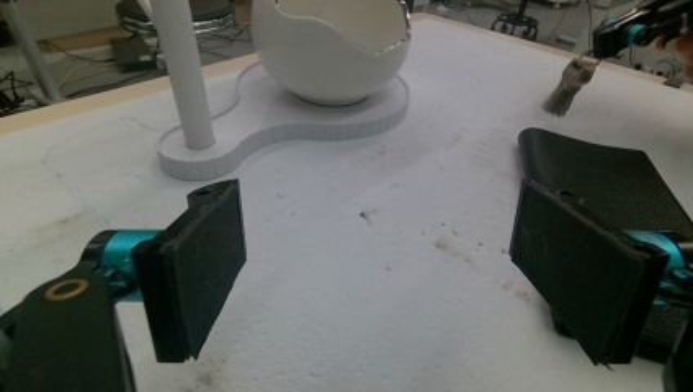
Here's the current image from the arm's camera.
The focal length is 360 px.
Point (322, 285) has a depth from the camera of 18.7 cm.
The camera's distance to point (607, 232) comes out to 7.1 cm.
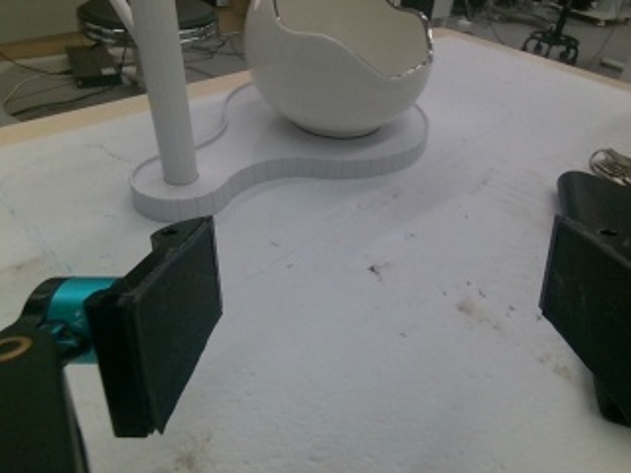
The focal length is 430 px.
Point (562, 383) has a depth from the camera of 18.3 cm.
The camera's distance to point (162, 395) comes out to 7.7 cm.
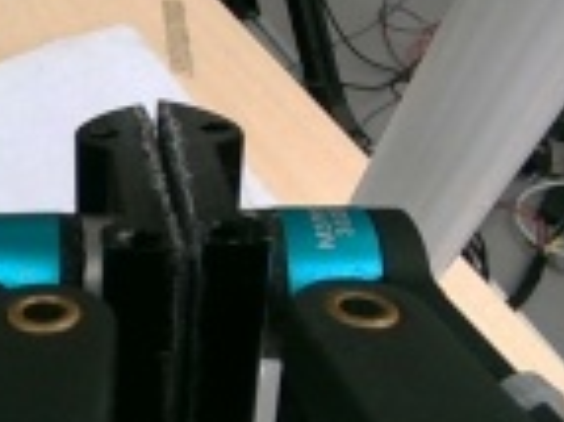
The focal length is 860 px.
Point (254, 187) has a depth from the camera of 43.8 cm.
The camera's distance to point (498, 140) comes out to 12.7 cm.
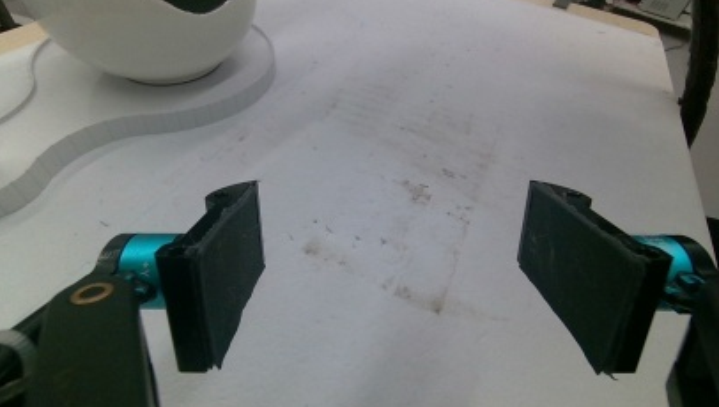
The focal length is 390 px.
Point (415, 317) has a depth from the camera of 18.1 cm.
The camera's distance to point (319, 174) comes out to 23.9 cm.
